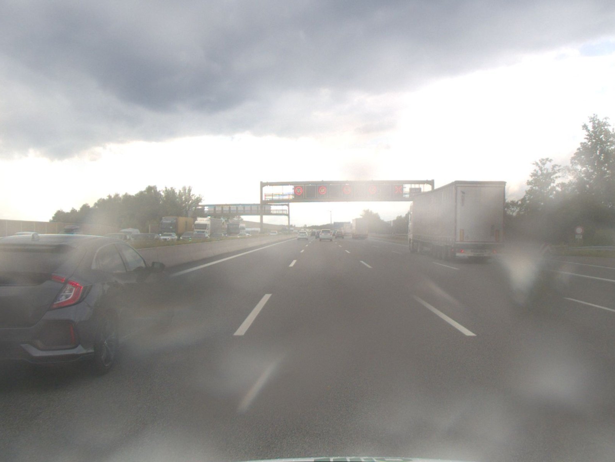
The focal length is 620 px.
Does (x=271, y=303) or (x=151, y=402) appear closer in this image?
(x=151, y=402)

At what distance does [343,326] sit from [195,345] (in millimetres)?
2657

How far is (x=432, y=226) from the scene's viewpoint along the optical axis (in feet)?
123

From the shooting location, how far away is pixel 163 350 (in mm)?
8042

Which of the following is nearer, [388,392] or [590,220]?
[388,392]

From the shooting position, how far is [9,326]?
14.7ft

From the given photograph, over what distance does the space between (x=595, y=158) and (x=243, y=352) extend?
64166mm

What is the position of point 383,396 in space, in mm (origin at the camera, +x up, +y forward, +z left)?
(-1482, 5831, -713)

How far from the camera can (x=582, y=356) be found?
766 cm

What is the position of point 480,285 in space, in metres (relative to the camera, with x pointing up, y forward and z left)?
(-1.53, 18.29, -5.16)

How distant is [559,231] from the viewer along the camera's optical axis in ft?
222

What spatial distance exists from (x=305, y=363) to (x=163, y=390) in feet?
6.18

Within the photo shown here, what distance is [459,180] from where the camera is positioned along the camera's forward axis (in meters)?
30.2

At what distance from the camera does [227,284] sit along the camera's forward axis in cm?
1784

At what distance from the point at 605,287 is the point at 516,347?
1112 cm

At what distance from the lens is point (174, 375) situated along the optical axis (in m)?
6.70

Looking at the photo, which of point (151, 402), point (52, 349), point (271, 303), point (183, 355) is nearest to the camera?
point (52, 349)

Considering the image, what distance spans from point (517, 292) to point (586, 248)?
37.5 meters

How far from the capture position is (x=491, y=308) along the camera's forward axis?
41.7 feet

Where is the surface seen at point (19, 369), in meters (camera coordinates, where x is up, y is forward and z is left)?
(-0.92, 4.40, 2.01)

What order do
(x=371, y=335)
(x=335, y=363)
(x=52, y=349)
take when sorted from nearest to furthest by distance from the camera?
(x=52, y=349)
(x=335, y=363)
(x=371, y=335)

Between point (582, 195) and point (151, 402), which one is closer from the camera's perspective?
point (151, 402)

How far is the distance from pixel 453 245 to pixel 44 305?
26.9 meters
